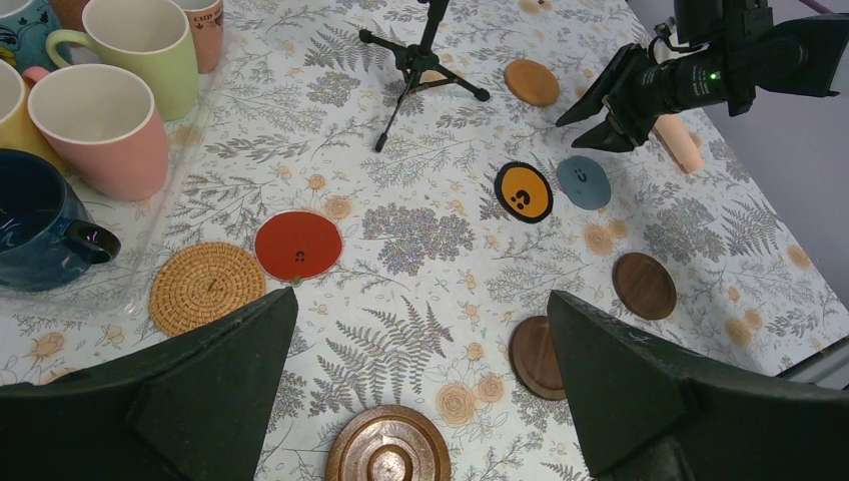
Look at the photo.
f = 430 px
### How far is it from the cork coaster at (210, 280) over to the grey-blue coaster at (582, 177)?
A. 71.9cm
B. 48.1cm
B

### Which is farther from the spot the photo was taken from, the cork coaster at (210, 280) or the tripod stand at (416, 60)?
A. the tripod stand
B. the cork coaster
A

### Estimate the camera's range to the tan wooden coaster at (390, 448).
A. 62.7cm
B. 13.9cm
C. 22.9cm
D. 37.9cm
D

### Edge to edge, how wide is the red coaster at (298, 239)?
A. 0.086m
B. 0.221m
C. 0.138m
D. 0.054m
A

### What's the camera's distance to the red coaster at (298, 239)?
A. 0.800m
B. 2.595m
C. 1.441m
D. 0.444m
D

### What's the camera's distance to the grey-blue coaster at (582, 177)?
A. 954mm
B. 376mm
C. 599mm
C

